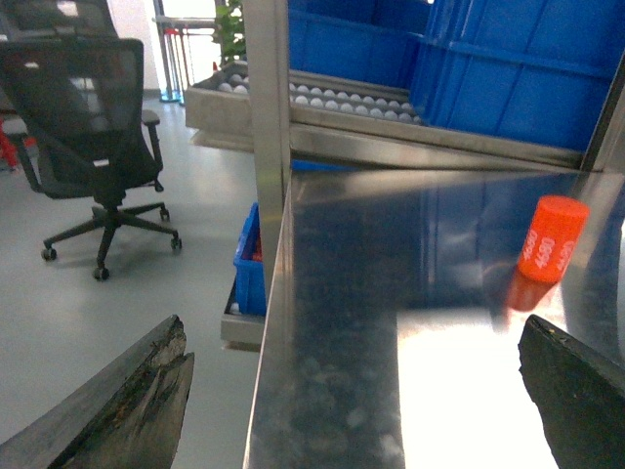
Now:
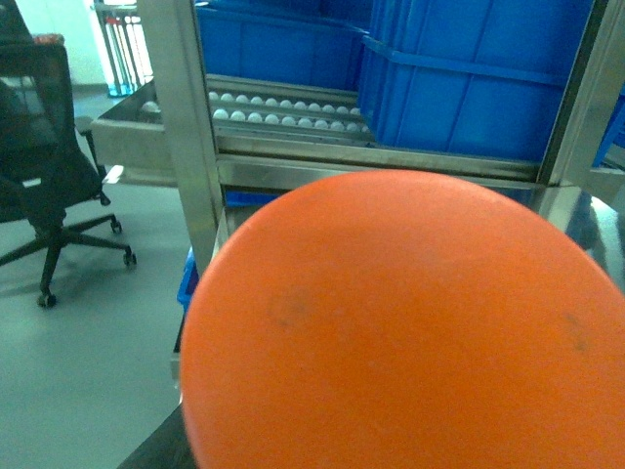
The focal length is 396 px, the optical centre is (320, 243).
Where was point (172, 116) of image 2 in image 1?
[258, 85]
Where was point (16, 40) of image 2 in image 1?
[101, 35]
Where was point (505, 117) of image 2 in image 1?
[552, 107]
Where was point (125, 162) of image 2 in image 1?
[208, 127]
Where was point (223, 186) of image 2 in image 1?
[292, 151]
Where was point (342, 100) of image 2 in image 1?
[393, 96]
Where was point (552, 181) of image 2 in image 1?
[596, 167]
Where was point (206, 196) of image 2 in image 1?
[277, 159]
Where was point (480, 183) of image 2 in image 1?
[526, 165]
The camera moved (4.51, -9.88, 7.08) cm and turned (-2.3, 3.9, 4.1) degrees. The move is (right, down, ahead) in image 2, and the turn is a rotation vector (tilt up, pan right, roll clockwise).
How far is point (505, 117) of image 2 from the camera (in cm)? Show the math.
In image 1: (552, 107)
Lens distortion: small
Without the rotation = (552, 107) rotated by (2.3, -3.9, -4.1) degrees = (510, 79)
Disparity in y = 79 - 117 = -38 px
Pixels from centre = 79 - 243 = -164 px
Depth = (focal length * move down - pixels from centre * move ahead) / disparity = (396 * (-9.88) - (-164) * 7.08) / (-38) = (-3912.48 - (-1161.12)) / (-38) = -2751.36 / (-38) = 72.4 cm
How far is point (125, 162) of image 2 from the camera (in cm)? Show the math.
In image 1: (208, 127)
Lens distortion: small
Without the rotation = (208, 127) rotated by (2.3, -3.9, -4.1) degrees = (168, 116)
Disparity in y = 116 - 162 = -46 px
Pixels from centre = 116 - 243 = -127 px
Depth = (focal length * move down - pixels from centre * move ahead) / disparity = (396 * (-9.88) - (-127) * 7.08) / (-46) = (-3912.48 - (-899.16)) / (-46) = -3013.32 / (-46) = 65.5 cm
